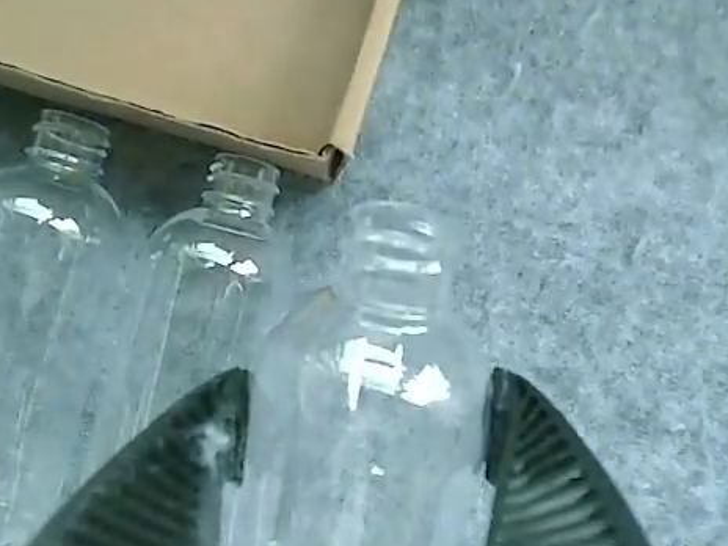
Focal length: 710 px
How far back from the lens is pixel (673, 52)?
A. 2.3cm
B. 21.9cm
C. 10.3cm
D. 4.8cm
B. 21.9cm
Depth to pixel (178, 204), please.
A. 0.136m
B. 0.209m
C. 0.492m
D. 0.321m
B. 0.209m
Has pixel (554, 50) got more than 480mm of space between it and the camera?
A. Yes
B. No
B. No
